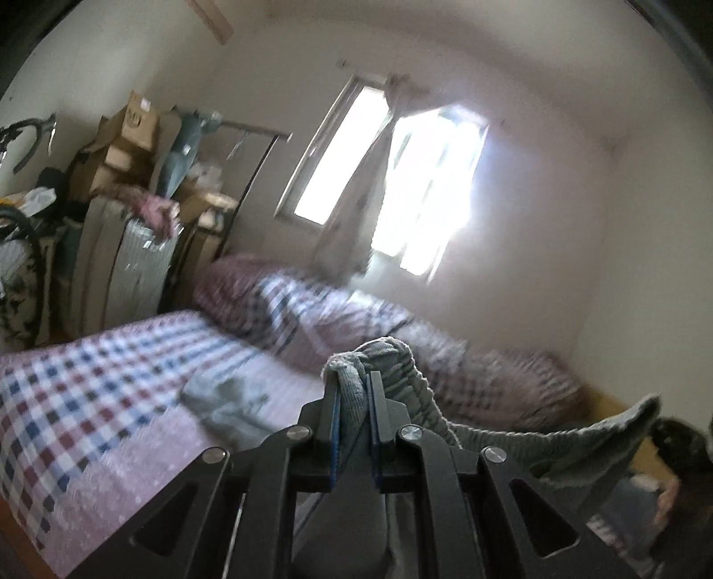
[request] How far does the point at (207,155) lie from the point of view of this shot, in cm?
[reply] 132 cm.
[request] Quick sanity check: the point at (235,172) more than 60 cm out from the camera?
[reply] Yes.
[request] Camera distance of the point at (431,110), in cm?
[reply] 132 cm.
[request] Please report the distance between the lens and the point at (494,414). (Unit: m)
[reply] 0.97 m.
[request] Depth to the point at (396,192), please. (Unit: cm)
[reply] 150 cm.
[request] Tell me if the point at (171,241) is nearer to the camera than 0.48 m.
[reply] No.
